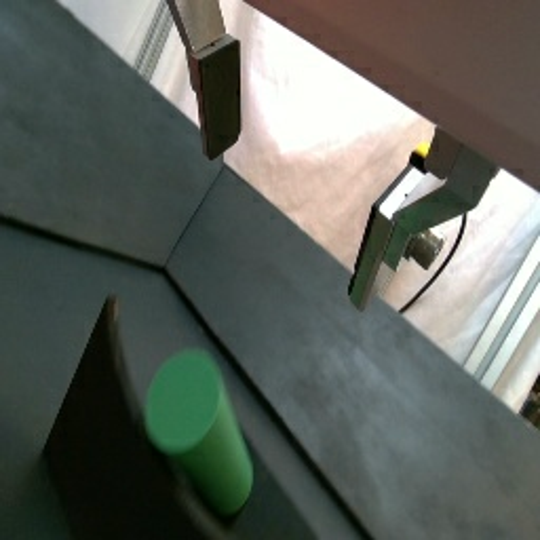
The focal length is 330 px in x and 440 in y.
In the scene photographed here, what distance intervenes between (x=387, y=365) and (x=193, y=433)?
12.40 inches

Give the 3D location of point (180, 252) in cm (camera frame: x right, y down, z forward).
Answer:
(-12.2, -2.2, 48.4)

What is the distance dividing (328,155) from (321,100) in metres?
0.09

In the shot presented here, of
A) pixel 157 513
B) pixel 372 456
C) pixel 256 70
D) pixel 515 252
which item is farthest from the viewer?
pixel 256 70

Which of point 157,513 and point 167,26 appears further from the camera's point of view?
point 167,26

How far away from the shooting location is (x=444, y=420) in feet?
1.16

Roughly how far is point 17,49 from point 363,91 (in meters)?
0.51

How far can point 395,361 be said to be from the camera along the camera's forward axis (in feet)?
1.29

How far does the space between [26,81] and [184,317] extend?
0.817 feet

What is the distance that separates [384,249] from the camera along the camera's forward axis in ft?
0.35

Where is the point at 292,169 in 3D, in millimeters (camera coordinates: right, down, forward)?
(55, -149, 641)

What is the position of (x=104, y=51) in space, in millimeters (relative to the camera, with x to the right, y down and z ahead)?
(-203, -212, 418)

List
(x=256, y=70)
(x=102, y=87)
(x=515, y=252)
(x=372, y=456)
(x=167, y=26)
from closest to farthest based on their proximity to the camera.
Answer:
(x=372, y=456), (x=102, y=87), (x=515, y=252), (x=256, y=70), (x=167, y=26)

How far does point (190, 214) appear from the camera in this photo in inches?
20.65

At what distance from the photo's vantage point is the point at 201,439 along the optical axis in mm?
128

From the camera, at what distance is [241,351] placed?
0.39 meters

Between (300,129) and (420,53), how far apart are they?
2.004 ft

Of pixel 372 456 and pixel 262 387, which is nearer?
pixel 372 456

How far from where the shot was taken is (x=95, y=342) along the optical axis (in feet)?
0.54

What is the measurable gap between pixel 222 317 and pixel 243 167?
33.8cm

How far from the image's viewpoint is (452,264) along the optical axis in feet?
1.64

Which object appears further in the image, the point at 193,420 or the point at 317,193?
the point at 317,193

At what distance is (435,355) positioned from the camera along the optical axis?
0.40 metres
